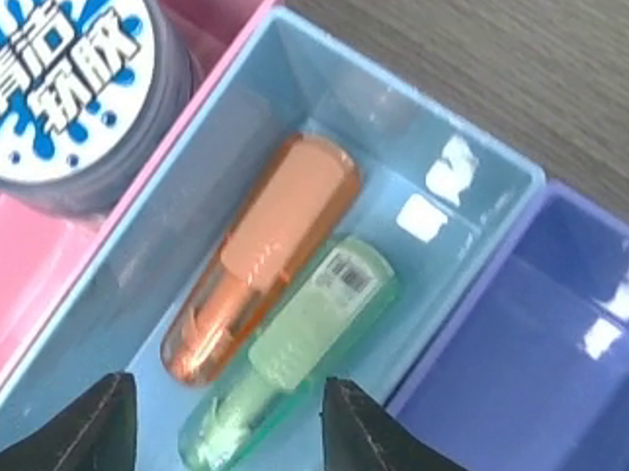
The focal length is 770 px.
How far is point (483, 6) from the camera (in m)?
0.242
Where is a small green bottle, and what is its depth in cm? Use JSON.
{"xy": [344, 294], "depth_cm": 22.2}
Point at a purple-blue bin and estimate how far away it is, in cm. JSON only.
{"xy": [596, 380], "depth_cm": 22.1}
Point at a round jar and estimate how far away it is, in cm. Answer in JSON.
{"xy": [63, 69], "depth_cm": 18.4}
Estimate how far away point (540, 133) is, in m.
0.235
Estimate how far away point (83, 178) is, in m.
0.182
